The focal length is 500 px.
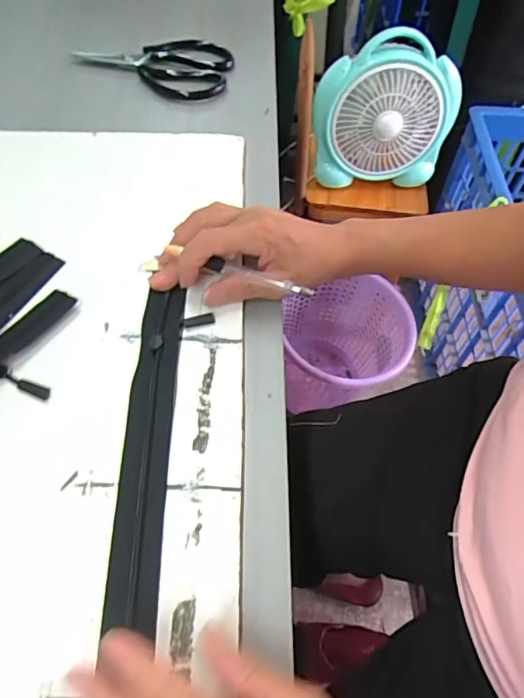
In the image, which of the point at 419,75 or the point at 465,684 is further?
the point at 419,75

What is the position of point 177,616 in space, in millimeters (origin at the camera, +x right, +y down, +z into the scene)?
(-48, 153, 287)

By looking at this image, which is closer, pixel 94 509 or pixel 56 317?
pixel 94 509

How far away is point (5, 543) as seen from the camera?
30.6 centimetres

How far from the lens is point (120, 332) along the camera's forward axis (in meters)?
0.385

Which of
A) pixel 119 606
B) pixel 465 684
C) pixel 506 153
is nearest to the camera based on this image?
pixel 119 606

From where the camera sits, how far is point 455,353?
1.080 m

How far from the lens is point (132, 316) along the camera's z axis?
390 millimetres

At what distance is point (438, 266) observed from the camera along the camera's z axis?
0.418 m

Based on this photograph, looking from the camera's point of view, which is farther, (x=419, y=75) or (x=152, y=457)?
(x=419, y=75)

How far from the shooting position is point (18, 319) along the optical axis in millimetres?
387

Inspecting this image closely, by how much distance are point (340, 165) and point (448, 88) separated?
208 mm

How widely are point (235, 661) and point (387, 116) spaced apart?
815 millimetres

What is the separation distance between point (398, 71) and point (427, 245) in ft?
1.684

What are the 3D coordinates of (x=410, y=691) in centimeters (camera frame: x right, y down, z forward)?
(12.9, 29.7, 43.5)

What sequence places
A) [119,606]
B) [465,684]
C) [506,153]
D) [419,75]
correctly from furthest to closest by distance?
1. [506,153]
2. [419,75]
3. [465,684]
4. [119,606]

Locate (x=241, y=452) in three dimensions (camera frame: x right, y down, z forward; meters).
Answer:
(-0.014, 0.070, 0.340)

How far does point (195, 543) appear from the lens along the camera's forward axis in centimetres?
30.8

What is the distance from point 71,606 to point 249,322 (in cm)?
22.7

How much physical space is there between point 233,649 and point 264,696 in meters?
0.027

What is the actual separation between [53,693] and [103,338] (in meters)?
0.223

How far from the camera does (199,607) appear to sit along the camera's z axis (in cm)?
28.8

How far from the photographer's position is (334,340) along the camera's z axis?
1.199 metres
